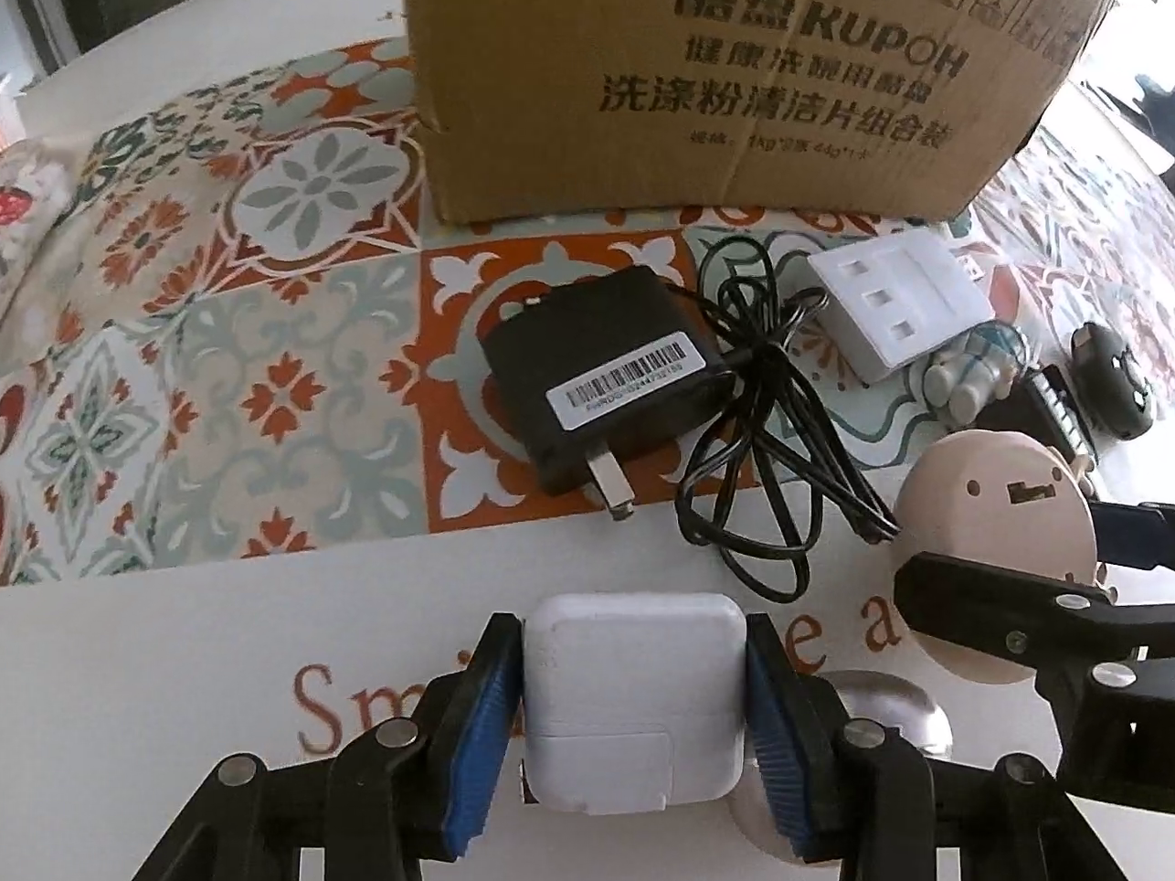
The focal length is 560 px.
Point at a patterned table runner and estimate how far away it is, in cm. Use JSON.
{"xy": [206, 342], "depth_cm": 15.0}
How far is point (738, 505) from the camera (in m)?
0.158
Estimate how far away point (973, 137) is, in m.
0.157
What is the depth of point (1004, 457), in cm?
12.4
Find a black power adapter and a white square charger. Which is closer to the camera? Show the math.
Black power adapter: pixel (604, 392), depth ≈ 13.0 cm
White square charger: pixel (633, 700), depth ≈ 9.9 cm
Compare the depths: 9.9 < 13.0
Answer: white square charger
